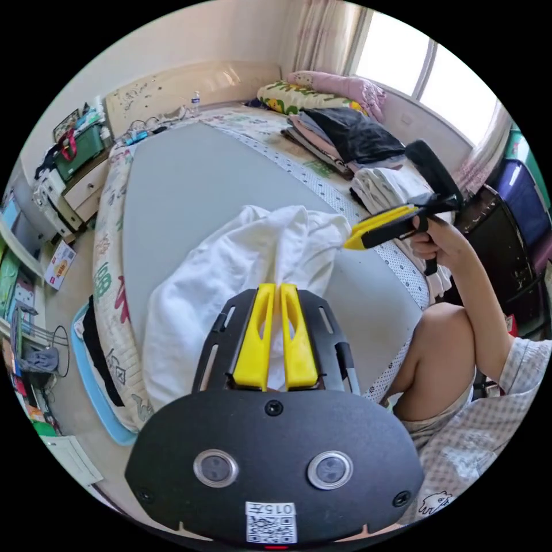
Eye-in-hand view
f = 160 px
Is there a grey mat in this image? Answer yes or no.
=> Yes
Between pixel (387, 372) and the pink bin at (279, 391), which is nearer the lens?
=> There isn't a pink bin in this view.
